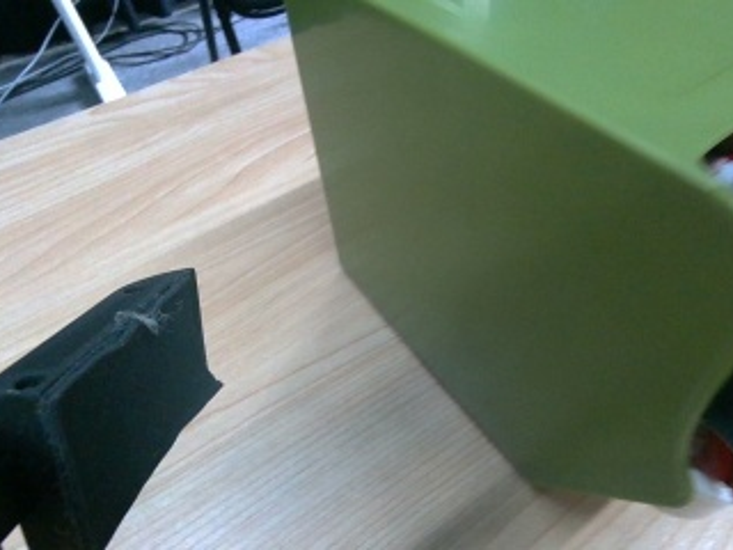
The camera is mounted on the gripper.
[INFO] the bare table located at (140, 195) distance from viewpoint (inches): 11
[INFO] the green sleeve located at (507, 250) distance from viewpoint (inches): 4
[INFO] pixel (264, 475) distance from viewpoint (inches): 7
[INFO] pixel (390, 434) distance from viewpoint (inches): 7
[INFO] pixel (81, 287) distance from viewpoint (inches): 9
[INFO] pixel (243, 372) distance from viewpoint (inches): 8
